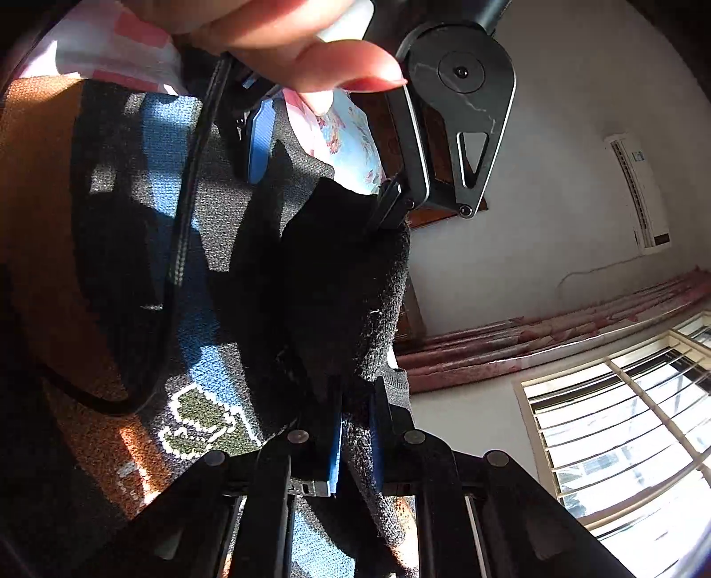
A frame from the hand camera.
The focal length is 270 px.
> Give me the depth of pixel (347,101).
33.8 inches
> Tell me which of pixel (501,324) and pixel (148,399) is more distant from the lens.
Pixel (501,324)
> Camera distance of pixel (458,374)?
46.3 inches
> I want to know how far pixel (248,190) is from the camera.
5.8 inches
